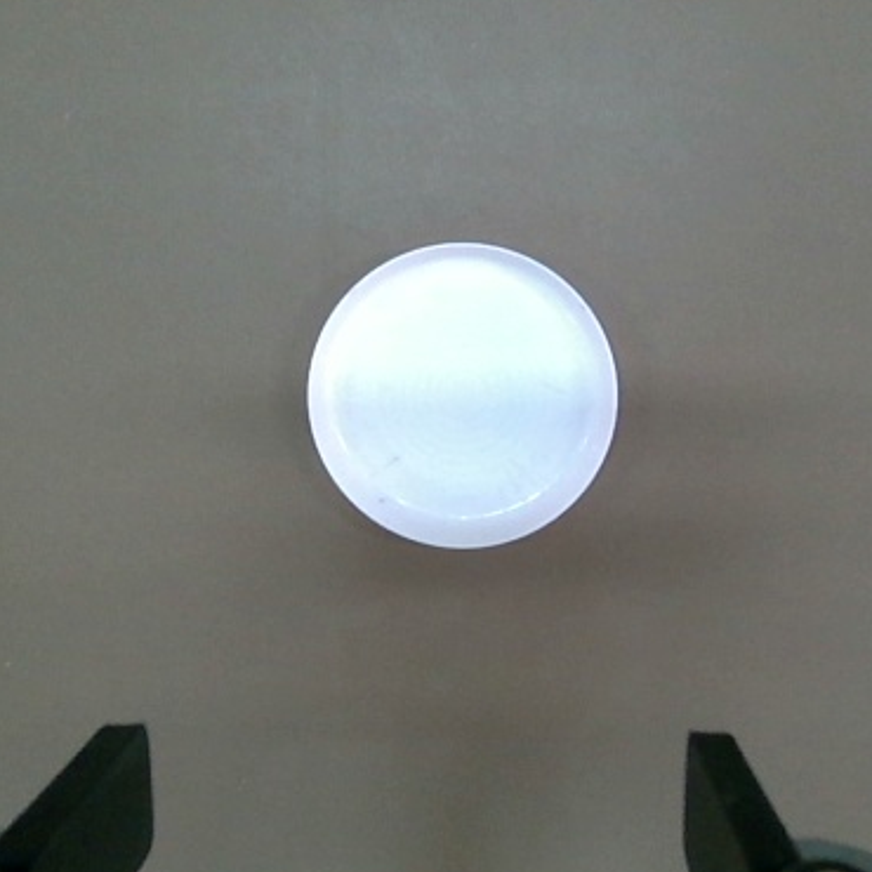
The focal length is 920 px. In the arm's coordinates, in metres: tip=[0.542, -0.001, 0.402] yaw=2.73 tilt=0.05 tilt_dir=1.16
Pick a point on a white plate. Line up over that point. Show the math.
White plate: pixel (463, 375)
Going straight down, the gripper lands at: (462, 411)
Error right in the image ≈ 0.001 m
Error up in the image ≈ 0.021 m
Image right, in the arm's axes = (cos(yaw), sin(yaw)) = (cos(2.73), sin(2.73)) = (-0.916, 0.400)
Image up, in the arm's axes = (-sin(yaw), cos(yaw)) = (-0.400, -0.916)
Move = error right × image right + error up × image up = 0.001 × (-0.916, 0.400) + 0.021 × (-0.400, -0.916) = (-0.009, -0.019) m
Goal = tip + move = (0.542, -0.001) + (-0.009, -0.019) = (0.533, -0.020) m
Distance to move = √((-0.009)² + (-0.019)²) = 0.021 m
Already lined up (within 0.02 m)? 0.021 ≥ 0.02, so no
